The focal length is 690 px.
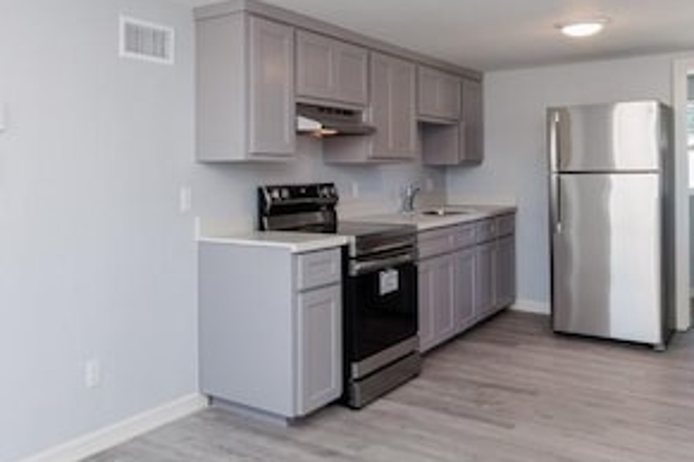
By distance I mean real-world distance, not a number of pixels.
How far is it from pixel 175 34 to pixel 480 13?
175 cm

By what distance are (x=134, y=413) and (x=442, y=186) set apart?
3950 millimetres

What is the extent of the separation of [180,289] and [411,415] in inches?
54.6

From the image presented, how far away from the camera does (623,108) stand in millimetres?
5153

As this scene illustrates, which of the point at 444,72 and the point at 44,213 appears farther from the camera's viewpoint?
the point at 444,72

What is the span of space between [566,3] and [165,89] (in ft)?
7.25

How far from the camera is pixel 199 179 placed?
3789mm

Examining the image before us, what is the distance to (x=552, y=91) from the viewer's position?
616 cm

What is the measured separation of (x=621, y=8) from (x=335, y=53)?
1614mm

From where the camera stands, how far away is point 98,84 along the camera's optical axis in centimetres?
314

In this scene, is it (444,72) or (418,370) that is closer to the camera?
(418,370)

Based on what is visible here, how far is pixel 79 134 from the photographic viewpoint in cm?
307

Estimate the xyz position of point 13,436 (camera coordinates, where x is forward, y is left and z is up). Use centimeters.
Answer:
(289, 141, -86)

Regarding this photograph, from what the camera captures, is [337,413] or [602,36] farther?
[602,36]

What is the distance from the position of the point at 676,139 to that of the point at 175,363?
4.14m

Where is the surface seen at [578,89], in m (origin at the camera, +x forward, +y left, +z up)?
(6.04, -1.93, 1.23)

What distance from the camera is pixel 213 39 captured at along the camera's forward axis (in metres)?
3.58

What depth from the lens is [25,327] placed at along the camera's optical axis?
115 inches

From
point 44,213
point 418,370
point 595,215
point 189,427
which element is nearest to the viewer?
point 44,213

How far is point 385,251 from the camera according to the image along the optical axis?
415 centimetres

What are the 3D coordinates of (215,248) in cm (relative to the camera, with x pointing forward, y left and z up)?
(375, 73, -9)

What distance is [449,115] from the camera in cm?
572

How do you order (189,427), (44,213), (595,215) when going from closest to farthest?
(44,213) < (189,427) < (595,215)
